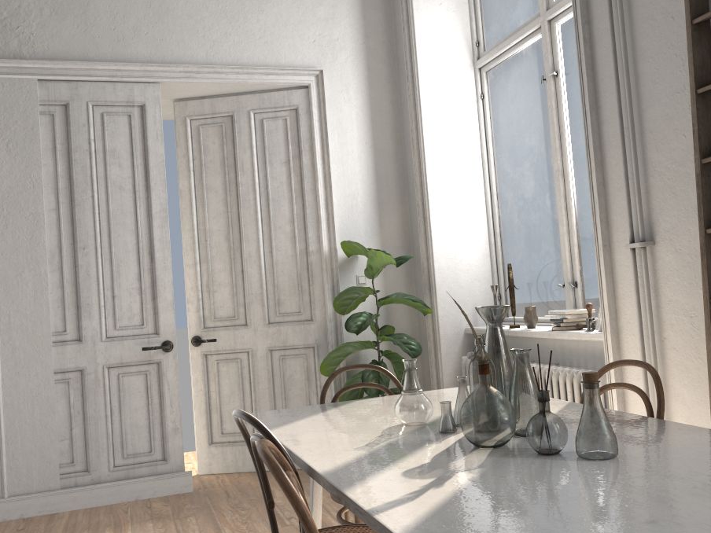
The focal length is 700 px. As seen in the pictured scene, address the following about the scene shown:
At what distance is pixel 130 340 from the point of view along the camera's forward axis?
4.67m

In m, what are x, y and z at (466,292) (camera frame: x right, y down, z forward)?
(0.81, 0.19, 5.07)

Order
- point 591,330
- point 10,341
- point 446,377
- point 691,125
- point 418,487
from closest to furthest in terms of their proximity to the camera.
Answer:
point 418,487, point 691,125, point 591,330, point 10,341, point 446,377

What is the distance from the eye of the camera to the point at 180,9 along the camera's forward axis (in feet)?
16.1

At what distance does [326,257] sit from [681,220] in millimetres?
2770

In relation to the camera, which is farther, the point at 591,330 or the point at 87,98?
the point at 87,98

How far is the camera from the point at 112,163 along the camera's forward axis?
186 inches

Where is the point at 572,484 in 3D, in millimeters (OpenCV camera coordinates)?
(478, 480, 1543)

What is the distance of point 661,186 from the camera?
289 cm

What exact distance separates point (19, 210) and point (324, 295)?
6.97 feet

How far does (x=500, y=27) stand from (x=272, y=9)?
166cm

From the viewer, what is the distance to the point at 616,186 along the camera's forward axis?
315 centimetres

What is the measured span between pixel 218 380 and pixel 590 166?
312cm

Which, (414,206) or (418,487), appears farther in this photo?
(414,206)

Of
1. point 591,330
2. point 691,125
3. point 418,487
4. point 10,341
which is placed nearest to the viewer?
point 418,487

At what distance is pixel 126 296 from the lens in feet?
15.4

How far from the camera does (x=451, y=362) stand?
4.99 meters

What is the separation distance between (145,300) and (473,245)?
92.5 inches

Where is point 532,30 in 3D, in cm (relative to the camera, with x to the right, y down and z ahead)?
(114, -152, 449)

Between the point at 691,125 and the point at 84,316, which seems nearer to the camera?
the point at 691,125

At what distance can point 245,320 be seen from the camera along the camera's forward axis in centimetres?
517

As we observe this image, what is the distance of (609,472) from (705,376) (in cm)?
136

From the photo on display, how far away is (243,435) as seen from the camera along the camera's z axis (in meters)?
2.23
